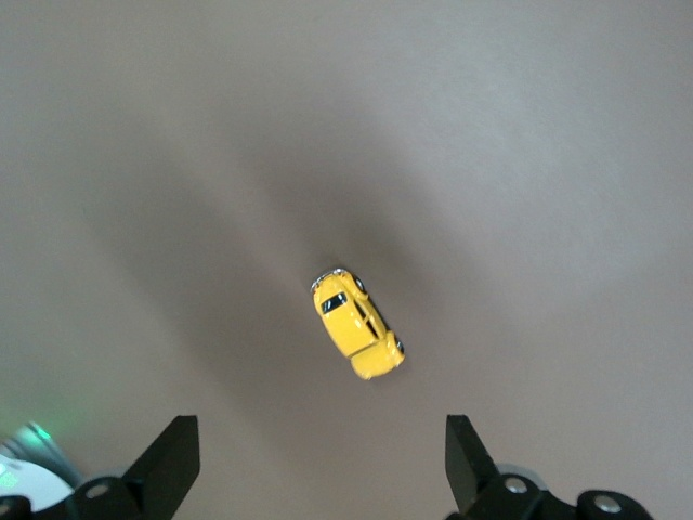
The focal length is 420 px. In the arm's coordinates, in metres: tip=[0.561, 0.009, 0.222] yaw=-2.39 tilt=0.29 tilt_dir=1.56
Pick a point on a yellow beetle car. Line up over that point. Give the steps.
Yellow beetle car: pixel (352, 320)
Going straight down, the gripper lands at: (388, 260)
Offset right in the image ≈ -0.028 m
Offset up in the image ≈ -0.044 m
Image right, in the arm's axes = (cos(yaw), sin(yaw)) = (cos(-2.39), sin(-2.39)) = (-0.731, -0.683)
Image up, in the arm's axes = (-sin(yaw), cos(yaw)) = (0.683, -0.731)
Move = offset right × image right + offset up × image up = -0.028 × (-0.731, -0.683) + (-0.044) × (0.683, -0.731) = (-0.010, 0.051) m
Target = tip + move = (0.561, 0.009) + (-0.010, 0.051) = (0.551, 0.060) m
Length of the move = √((-0.010)² + 0.051²) = 0.052 m
Lined up to begin with (within 0.02 m)? 0.052 ≥ 0.02, so no
